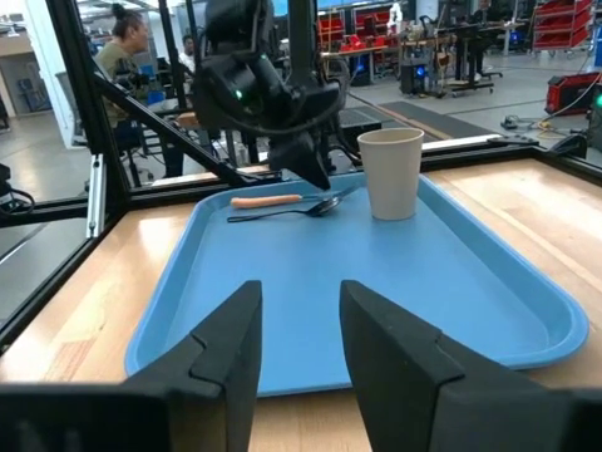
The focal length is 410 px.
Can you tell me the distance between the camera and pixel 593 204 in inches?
20.15

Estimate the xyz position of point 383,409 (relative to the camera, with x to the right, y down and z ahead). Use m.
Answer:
(0.015, 0.035, 0.079)

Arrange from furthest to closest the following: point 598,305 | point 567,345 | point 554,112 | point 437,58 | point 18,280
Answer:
point 437,58 > point 554,112 > point 18,280 > point 598,305 > point 567,345

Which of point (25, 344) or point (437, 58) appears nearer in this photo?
point (25, 344)

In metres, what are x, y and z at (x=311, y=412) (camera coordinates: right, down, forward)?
(0.006, 0.125, 0.275)

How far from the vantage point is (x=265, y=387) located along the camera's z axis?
0.884ft

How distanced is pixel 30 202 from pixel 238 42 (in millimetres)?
527

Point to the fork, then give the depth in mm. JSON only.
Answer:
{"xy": [266, 201], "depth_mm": 617}

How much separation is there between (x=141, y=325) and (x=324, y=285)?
17.9 centimetres

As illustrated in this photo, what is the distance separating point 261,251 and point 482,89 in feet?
16.06

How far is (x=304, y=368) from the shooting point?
0.31 m

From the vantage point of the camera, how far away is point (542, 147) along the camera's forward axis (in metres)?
0.67

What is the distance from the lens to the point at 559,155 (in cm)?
63.6

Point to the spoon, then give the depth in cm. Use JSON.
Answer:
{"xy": [321, 207], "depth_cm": 57.7}

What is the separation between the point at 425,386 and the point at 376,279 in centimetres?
35.7

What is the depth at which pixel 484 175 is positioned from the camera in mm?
639

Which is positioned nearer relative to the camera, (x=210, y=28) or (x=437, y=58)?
(x=210, y=28)

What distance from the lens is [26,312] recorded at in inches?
16.23

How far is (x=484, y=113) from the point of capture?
3731 millimetres
